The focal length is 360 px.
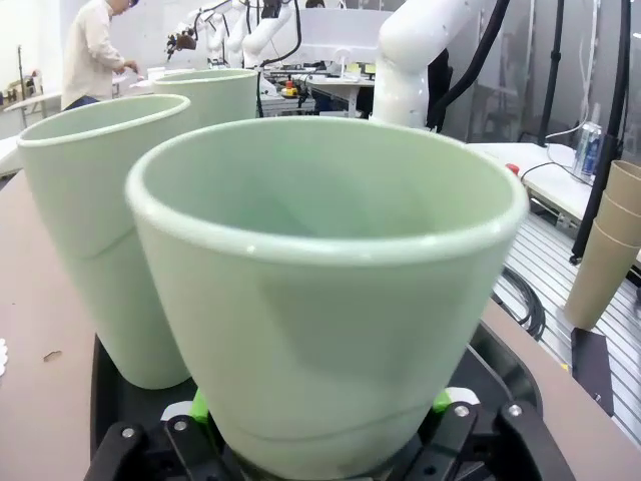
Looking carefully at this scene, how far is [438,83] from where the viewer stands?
2434mm

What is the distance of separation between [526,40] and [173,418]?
3396mm

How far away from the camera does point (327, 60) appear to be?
6.748 feet

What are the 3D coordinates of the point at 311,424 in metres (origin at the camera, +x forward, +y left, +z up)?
(0.067, 0.001, -0.036)

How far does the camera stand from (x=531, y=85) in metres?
2.50

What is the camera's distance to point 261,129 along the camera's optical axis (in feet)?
0.33

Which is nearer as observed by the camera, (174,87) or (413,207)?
(413,207)

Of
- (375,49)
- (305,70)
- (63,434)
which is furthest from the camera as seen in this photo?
(305,70)

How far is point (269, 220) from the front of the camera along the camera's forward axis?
4.27 inches

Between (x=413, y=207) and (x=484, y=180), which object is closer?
(x=484, y=180)

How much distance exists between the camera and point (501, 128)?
116.84 inches

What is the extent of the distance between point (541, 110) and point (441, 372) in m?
3.25

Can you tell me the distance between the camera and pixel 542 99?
2440mm

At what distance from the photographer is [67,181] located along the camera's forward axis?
11.4 centimetres

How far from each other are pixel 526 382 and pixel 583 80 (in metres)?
2.83

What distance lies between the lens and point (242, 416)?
0.07 m

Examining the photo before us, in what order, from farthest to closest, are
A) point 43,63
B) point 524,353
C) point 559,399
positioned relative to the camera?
point 43,63, point 524,353, point 559,399

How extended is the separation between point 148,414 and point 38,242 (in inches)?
11.42

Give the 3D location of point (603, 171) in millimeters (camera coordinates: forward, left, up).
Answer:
(388, -400, 101)

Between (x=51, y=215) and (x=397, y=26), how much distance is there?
23.50 inches

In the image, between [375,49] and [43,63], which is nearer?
[375,49]

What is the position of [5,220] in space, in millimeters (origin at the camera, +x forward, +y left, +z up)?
(378, 442, 33)

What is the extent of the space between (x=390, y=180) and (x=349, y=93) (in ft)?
7.53
